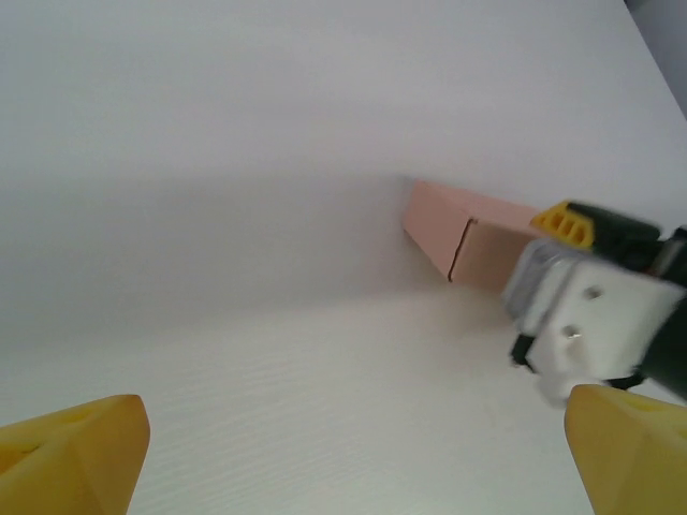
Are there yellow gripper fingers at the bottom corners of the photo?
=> Yes, a yellow finger shows in each bottom corner.
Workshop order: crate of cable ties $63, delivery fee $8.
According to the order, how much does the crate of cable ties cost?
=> The crate of cable ties costs $63.
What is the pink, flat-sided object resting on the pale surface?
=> A pink box or block.
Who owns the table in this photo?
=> Can't tell from the photo.
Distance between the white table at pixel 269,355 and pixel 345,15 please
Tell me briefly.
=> ~0.329 metres
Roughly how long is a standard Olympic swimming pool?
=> A standard Olympic swimming pool is 50 metres long.
